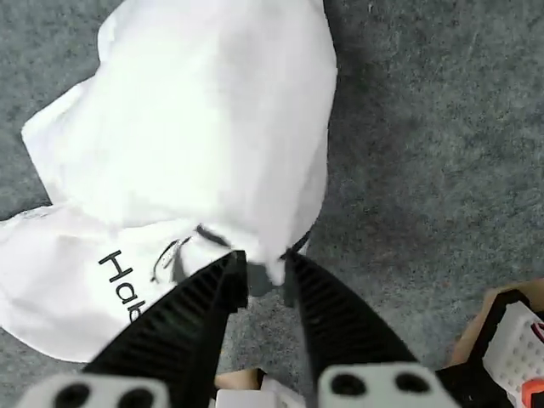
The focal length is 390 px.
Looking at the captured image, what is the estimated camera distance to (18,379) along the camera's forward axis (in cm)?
29.4

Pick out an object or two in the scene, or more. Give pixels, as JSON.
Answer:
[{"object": "white shirt", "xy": [196, 127]}]

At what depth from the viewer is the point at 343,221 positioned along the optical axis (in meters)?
0.25

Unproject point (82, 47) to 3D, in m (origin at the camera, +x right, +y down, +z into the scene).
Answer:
(-0.100, -0.085, 0.215)

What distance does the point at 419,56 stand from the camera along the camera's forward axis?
0.704ft

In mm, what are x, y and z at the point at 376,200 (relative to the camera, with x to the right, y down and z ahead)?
(72, 0, 242)

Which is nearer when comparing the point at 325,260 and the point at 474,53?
the point at 474,53

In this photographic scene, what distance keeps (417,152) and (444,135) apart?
0.02 m

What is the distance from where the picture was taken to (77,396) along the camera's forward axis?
7.4 centimetres

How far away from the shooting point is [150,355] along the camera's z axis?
0.281 ft

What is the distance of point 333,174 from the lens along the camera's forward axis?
0.24 meters

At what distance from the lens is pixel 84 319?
25.7 cm

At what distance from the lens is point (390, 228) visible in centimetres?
24.6

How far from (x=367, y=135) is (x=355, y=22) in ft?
0.20

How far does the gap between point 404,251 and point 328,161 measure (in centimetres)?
7.8

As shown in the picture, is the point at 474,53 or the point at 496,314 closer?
the point at 474,53

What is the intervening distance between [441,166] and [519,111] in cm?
5.2
